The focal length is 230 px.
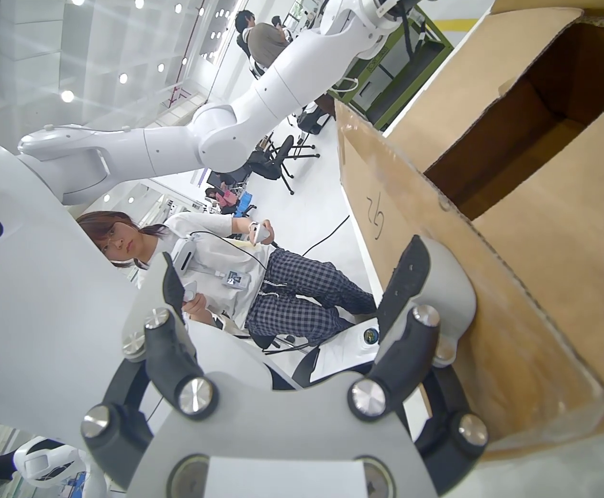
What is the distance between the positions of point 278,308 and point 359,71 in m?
1.61

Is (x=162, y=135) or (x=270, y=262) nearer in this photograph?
(x=162, y=135)

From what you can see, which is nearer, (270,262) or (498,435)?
(498,435)

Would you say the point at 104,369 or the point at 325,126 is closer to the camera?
the point at 104,369

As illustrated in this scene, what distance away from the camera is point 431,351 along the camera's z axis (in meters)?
0.07

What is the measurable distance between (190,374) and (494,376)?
10.0 centimetres

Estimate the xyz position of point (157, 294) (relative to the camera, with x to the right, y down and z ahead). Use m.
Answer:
(-0.058, 0.018, 0.087)

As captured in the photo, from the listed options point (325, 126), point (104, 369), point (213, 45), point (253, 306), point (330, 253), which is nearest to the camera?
point (104, 369)

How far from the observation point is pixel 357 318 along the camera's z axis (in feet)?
3.40

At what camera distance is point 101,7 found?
277.9 centimetres

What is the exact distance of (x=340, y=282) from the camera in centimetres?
92.8

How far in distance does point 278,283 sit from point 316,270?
0.18 metres

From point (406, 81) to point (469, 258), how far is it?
6.537 ft

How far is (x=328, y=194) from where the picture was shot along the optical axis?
216.7cm

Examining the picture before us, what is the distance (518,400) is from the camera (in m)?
0.07

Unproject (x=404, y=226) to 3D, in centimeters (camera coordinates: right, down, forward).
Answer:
(5.3, -1.2, 12.2)

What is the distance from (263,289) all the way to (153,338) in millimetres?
932

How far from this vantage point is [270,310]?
93.1cm

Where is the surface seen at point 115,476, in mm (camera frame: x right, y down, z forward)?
(-47, 58, 51)

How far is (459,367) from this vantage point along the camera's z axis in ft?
0.29

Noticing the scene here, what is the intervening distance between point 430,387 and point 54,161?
1.766 feet

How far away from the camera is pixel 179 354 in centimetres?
6.8

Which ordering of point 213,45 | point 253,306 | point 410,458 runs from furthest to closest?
point 213,45, point 253,306, point 410,458
